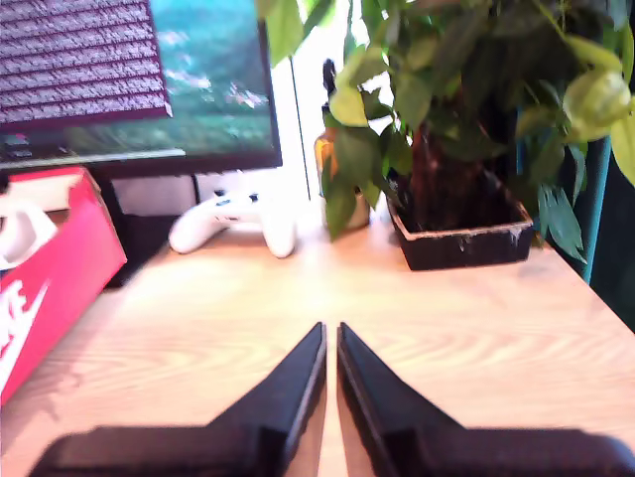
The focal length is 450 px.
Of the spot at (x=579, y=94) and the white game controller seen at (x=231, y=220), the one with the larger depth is the white game controller seen at (x=231, y=220).
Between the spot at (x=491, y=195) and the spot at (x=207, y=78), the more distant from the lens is the spot at (x=491, y=195).
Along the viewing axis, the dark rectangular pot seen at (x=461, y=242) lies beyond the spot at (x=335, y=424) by 5 inches.
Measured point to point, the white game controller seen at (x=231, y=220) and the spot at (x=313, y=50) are 8 inches apart.
